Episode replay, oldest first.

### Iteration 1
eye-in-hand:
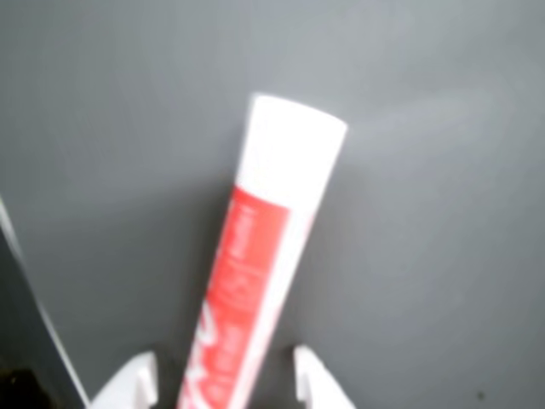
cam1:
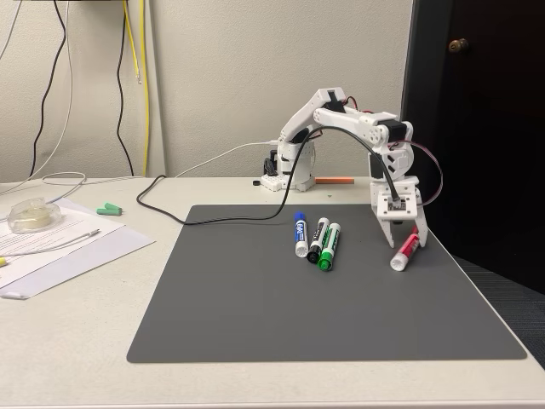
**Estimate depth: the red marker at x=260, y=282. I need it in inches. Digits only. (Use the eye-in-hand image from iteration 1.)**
3

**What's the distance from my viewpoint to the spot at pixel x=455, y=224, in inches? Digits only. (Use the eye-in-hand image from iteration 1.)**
3


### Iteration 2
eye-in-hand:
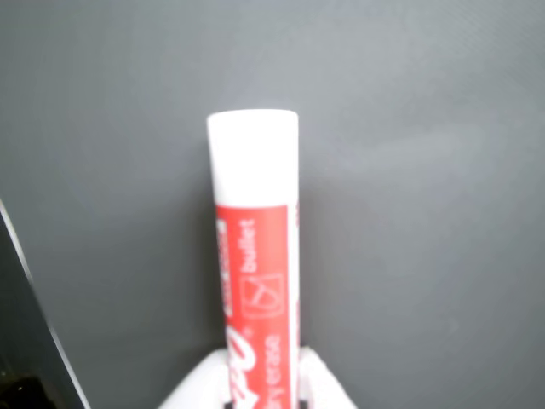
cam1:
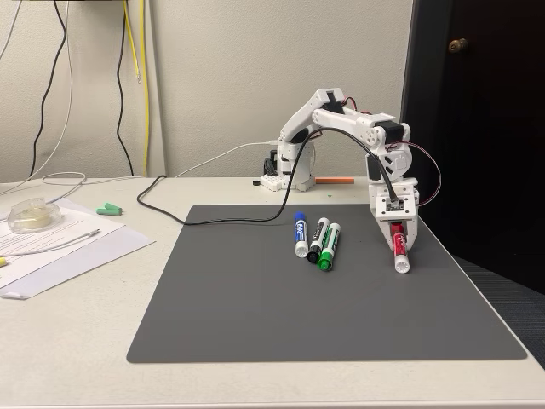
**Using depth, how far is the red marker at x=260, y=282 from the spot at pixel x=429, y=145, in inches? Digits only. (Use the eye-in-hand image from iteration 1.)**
2

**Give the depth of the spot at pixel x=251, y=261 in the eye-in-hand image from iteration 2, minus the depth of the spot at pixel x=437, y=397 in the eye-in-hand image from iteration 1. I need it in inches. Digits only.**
-1

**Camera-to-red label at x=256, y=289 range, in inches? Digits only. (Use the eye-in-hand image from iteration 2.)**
3

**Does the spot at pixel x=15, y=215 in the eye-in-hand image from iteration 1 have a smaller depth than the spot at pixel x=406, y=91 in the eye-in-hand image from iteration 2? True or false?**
false

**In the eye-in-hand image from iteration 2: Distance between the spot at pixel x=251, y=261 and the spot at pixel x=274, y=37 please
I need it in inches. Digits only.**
2

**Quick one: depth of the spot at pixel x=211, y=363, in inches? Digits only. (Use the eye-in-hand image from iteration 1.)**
3

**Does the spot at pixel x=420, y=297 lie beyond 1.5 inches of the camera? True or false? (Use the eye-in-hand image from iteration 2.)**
true

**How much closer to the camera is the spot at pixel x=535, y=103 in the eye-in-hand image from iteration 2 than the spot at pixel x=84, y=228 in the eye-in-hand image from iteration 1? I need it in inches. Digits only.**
1

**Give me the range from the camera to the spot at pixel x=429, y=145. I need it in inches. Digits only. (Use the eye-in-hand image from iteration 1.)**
3

